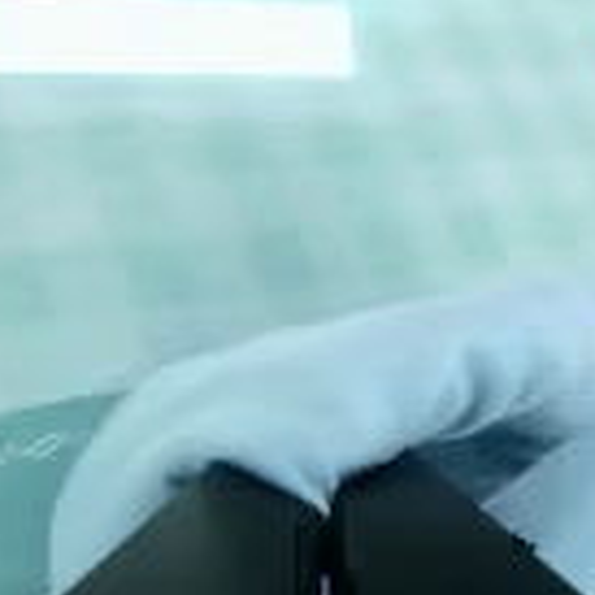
camera-to-point (432, 188) distance (inches): 25
point (219, 228) distance from lens (inches): 22
nearest pick (point (41, 271), point (340, 32)): point (41, 271)
point (97, 193) range from camera (inches): 21
point (532, 188) camera depth (inches): 27
